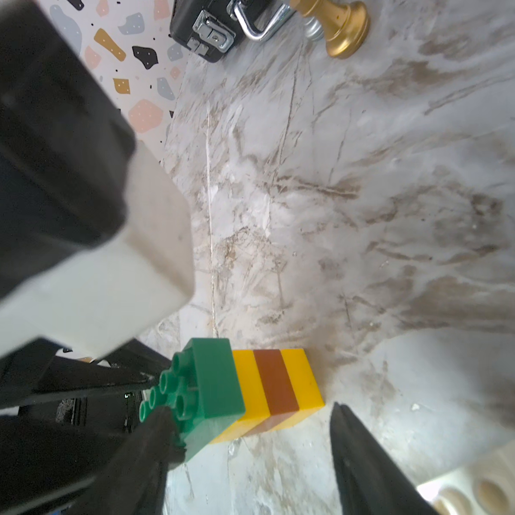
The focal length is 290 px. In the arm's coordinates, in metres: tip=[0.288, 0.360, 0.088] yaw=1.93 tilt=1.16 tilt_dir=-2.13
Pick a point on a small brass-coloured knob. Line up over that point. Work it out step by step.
Small brass-coloured knob: pixel (345, 20)
Where the gripper would land: (378, 407)
Gap right in the image ≈ 0.026 m (as if seen from straight overhead; perspective puts the point's pixel left of the landing spot)
Gap up in the image ≈ 0.193 m
Image right, in the arm's axes = (cos(yaw), sin(yaw)) = (cos(1.93), sin(1.93)) = (-0.352, 0.936)
Image up, in the arm's axes = (-sin(yaw), cos(yaw)) = (-0.936, -0.352)
Move = gap right * image right + gap up * image up = 0.026 * (-0.352, 0.936) + 0.193 * (-0.936, -0.352) = (-0.190, -0.044) m
Target = tip + move = (0.288, 0.360) + (-0.190, -0.044) = (0.098, 0.316) m
Distance to move = sqrt((-0.190)^2 + (-0.044)^2) = 0.195 m
Lined up already (within 0.02 m)? 0.195 >= 0.02, so no
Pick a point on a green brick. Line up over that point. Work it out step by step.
Green brick: pixel (199, 389)
Where the gripper would land: (378, 407)
Gap right in the image ≈ -0.028 m
Gap up in the image ≈ 0.007 m
Image right, in the arm's axes = (cos(yaw), sin(yaw)) = (cos(1.93), sin(1.93)) = (-0.352, 0.936)
Image up, in the arm's axes = (-sin(yaw), cos(yaw)) = (-0.936, -0.352)
Move = gap right * image right + gap up * image up = -0.028 * (-0.352, 0.936) + 0.007 * (-0.936, -0.352) = (0.003, -0.029) m
Target = tip + move = (0.288, 0.360) + (0.003, -0.029) = (0.291, 0.331) m
Distance to move = sqrt(0.003^2 + (-0.029)^2) = 0.029 m
Lined up already (within 0.02 m)? 0.029 >= 0.02, so no
